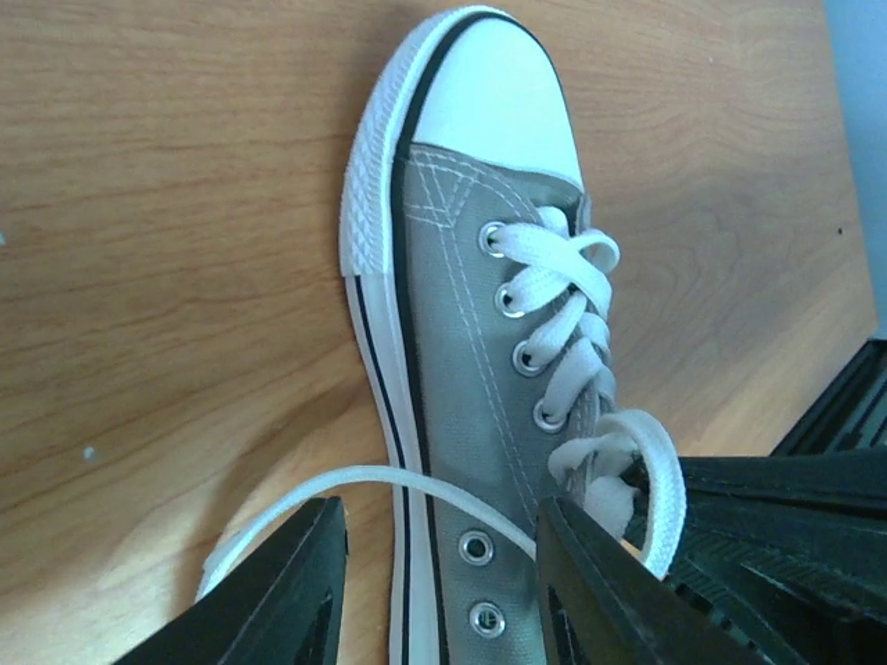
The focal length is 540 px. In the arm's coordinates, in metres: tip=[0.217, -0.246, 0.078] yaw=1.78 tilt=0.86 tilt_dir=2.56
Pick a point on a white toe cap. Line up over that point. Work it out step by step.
White toe cap: at (494, 107)
Going straight down, the gripper lands at: (284, 486)
Offset right in the picture ~ 0.037 m
Offset up in the picture ~ 0.104 m
Picture right, in the arm's axes = (cos(yaw), sin(yaw)) = (cos(1.78), sin(1.78)) = (-0.208, 0.978)
Picture up, in the arm's axes = (-sin(yaw), cos(yaw)) = (-0.978, -0.208)
Move = offset right * picture right + offset up * picture up = 0.037 * (-0.208, 0.978) + 0.104 * (-0.978, -0.208) = (-0.109, 0.015) m
New position = tip + move = (0.217, -0.246) + (-0.109, 0.015) = (0.108, -0.231) m
Distance to move = sqrt((-0.109)**2 + 0.015**2) = 0.110 m
Lined up to begin with (within 0.02 m)? 0.110 >= 0.02, so no
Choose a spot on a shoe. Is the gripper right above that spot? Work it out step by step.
Shoe: at (476, 259)
Going straight down, the gripper lands at: (284, 486)
Offset right in the picture ~ 0.030 m
Offset up in the picture ~ 0.059 m
Picture right, in the arm's axes = (cos(yaw), sin(yaw)) = (cos(1.78), sin(1.78)) = (-0.208, 0.978)
Picture up, in the arm's axes = (-sin(yaw), cos(yaw)) = (-0.978, -0.208)
Move = offset right * picture right + offset up * picture up = 0.030 * (-0.208, 0.978) + 0.059 * (-0.978, -0.208) = (-0.064, 0.017) m
New position = tip + move = (0.217, -0.246) + (-0.064, 0.017) = (0.153, -0.229) m
Distance to move = sqrt((-0.064)**2 + 0.017**2) = 0.066 m
Lined up (within 0.02 m)? 0.066 >= 0.02, so no
